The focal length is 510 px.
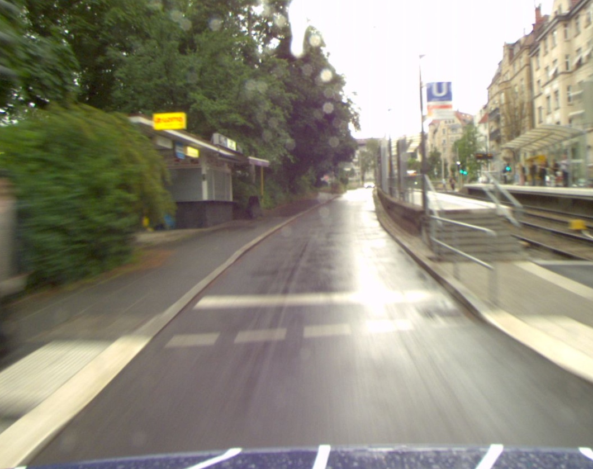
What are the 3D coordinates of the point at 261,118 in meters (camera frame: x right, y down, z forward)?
(-1.55, -5.25, 22.65)

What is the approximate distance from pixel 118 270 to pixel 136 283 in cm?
109

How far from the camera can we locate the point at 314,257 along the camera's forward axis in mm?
11951

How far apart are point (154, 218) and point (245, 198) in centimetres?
1465

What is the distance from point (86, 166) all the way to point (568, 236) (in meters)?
14.3

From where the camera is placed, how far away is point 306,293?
8.15m

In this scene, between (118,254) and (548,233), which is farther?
(548,233)

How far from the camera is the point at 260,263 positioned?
11.4m

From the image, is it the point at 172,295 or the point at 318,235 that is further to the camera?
the point at 318,235

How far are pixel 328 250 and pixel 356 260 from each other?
2018mm

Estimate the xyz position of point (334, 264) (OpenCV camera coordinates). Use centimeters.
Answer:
(84, 63, 1131)

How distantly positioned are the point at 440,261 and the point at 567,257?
3.96 metres

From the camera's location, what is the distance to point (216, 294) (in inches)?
324

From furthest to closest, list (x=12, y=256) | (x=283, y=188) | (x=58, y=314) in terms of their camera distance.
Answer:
1. (x=283, y=188)
2. (x=58, y=314)
3. (x=12, y=256)

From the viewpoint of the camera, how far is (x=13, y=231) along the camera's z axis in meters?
4.62

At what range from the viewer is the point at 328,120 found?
33.2 m

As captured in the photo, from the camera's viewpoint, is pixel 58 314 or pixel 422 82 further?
pixel 422 82

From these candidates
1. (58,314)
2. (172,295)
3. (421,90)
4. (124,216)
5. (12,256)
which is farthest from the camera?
(421,90)

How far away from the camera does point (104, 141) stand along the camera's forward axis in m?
8.79

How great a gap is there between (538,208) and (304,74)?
16600mm

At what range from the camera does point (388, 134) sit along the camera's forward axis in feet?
89.8

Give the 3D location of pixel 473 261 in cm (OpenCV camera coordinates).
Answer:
(364, 55, 1034)

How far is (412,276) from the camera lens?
9875mm
